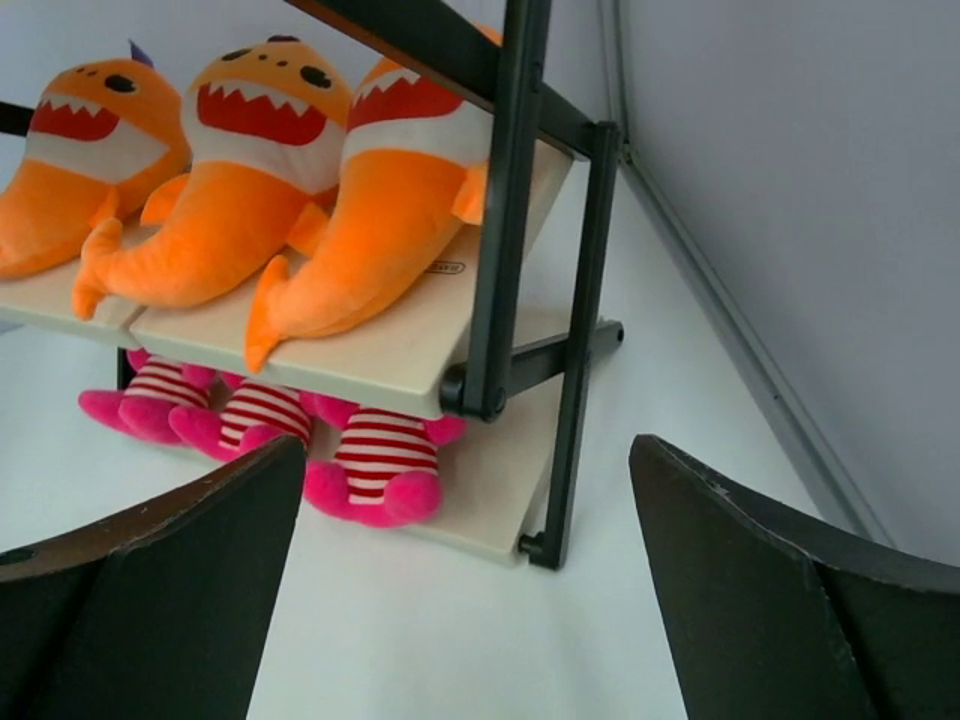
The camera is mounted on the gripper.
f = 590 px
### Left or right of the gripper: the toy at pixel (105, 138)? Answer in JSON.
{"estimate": "left"}

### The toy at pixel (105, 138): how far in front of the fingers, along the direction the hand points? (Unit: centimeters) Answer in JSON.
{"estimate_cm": 32.6}

